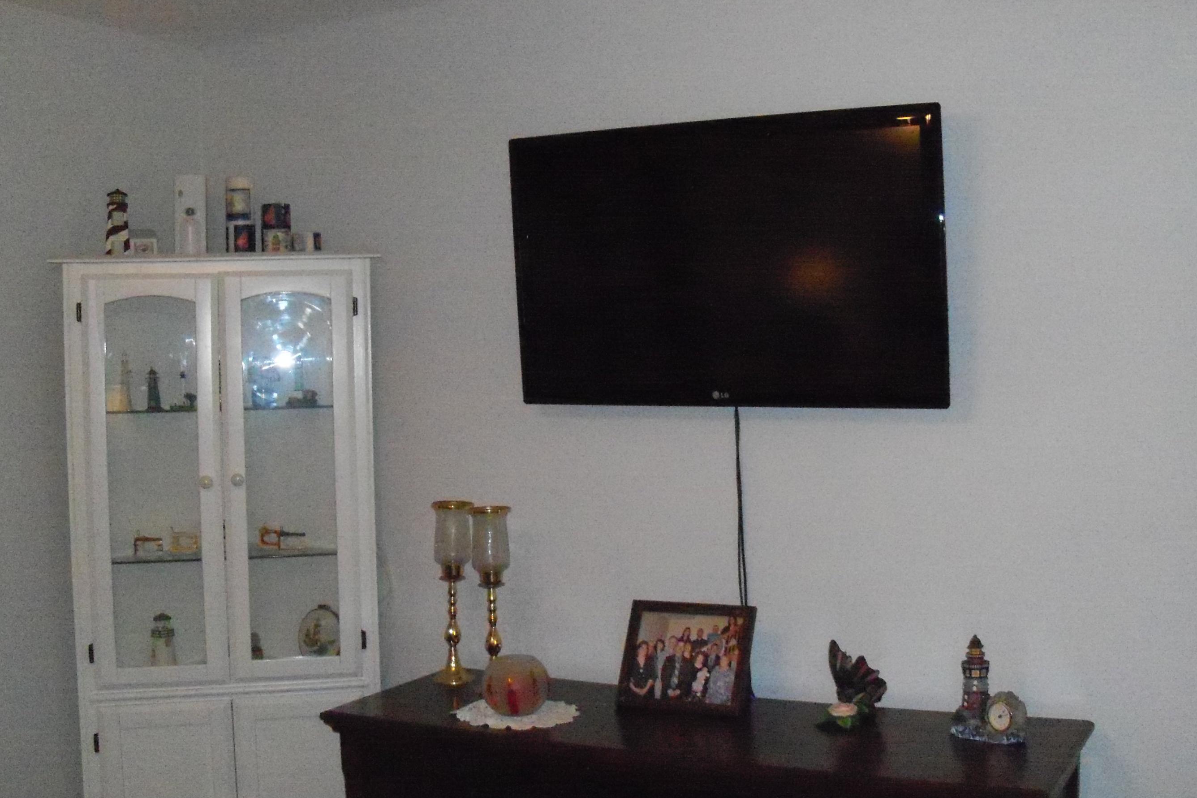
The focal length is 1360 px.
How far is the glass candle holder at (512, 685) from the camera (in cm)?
293.0
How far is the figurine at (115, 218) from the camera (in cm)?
334.5
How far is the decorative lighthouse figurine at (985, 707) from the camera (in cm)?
263.0
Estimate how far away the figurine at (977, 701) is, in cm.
263.0
